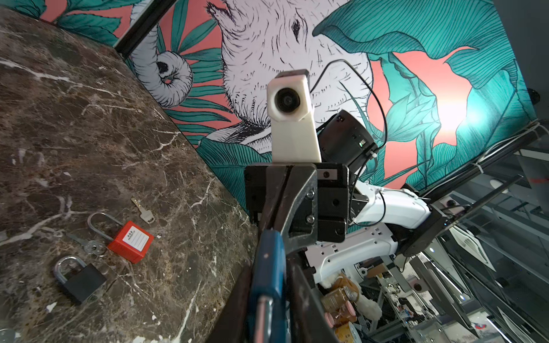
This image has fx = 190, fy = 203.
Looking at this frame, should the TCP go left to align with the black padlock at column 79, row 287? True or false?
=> True
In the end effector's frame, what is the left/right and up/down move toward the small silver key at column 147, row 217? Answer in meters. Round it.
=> Move 0.21 meters left and 0.14 meters down.
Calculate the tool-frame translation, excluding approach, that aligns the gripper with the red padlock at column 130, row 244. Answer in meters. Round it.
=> It's 0.19 meters left and 0.13 meters down.
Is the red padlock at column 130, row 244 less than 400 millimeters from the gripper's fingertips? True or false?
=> True
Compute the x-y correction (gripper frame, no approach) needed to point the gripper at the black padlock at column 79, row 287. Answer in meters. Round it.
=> Move 0.21 meters left and 0.12 meters down.
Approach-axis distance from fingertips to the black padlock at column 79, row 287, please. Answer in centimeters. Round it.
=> About 8 centimeters.
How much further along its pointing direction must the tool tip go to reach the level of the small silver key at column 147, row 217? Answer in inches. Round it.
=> About 8 inches.
